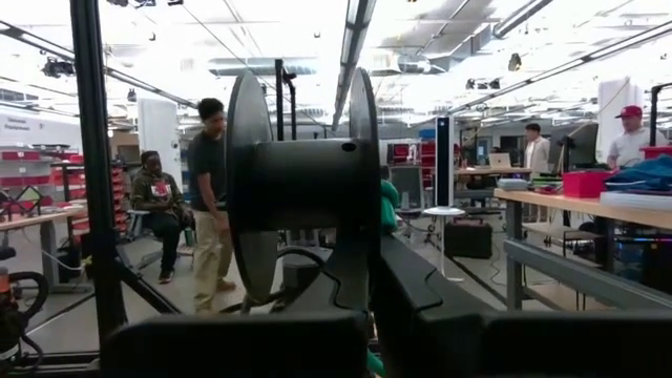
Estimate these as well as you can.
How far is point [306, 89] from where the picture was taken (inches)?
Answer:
220.6
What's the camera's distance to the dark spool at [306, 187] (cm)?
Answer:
10.6
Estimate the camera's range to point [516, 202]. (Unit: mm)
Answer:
1990
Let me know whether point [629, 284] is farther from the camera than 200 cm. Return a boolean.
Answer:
false
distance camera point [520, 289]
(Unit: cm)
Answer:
202.6
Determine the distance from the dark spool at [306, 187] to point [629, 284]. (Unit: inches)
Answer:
65.3
